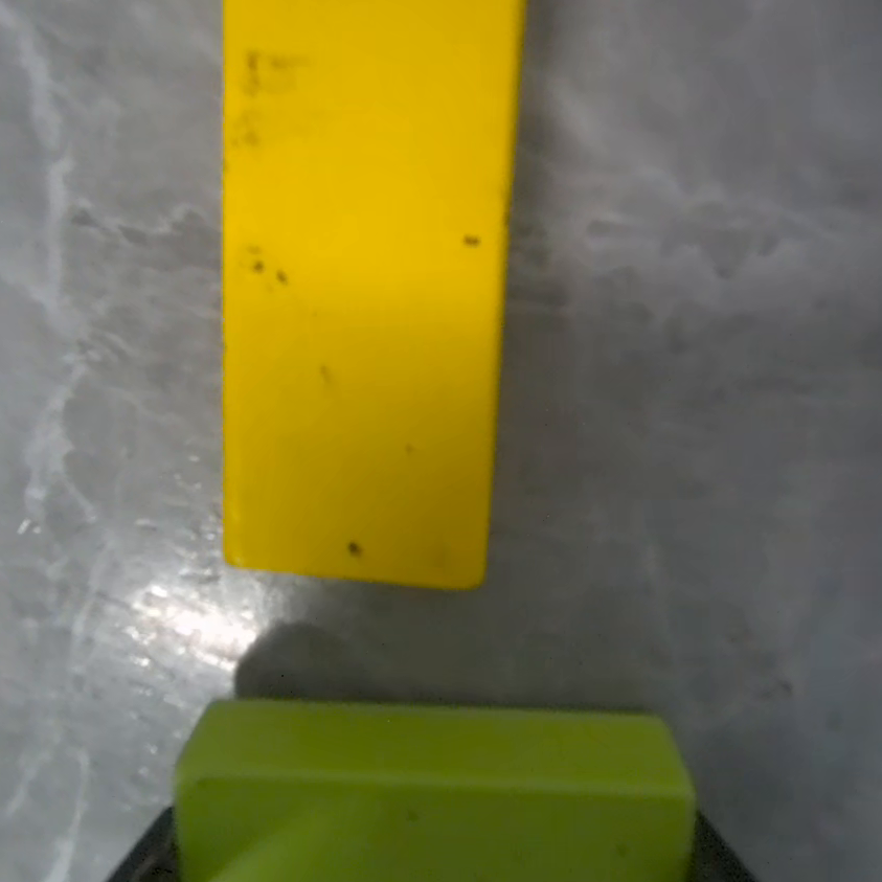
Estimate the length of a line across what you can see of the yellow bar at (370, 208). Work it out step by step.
Physical span ≈ 2.9 cm
Opposite edges: (224, 208), (506, 209)
Apparent span = √((506 - 224)² + (209 - 208)²) = 282 px
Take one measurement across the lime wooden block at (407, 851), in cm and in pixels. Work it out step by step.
Physical span ≈ 5.8 cm
Opposite edges: (179, 842), (686, 863)
Apparent span = √((686 - 179)² + (863 - 842)²) = 507 px
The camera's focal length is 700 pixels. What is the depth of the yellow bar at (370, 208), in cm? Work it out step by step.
Distance from the camera = focal length × physical span / apparent span = 700 × 2.9 / 282 = 7.2 cm
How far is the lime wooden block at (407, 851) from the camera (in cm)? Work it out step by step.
Distance from the camera = focal length × physical span / apparent span = 700 × 5.8 / 507 = 8.0 cm
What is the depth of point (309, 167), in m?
0.07
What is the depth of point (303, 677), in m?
0.10
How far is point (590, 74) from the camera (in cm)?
8.0
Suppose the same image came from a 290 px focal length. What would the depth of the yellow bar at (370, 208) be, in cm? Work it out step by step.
Distance from the camera = focal length × physical span / apparent span = 290 × 2.9 / 282 = 3.0 cm
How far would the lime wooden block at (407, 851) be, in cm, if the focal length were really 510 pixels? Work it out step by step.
Distance from the camera = focal length × physical span / apparent span = 510 × 5.8 / 507 = 5.8 cm
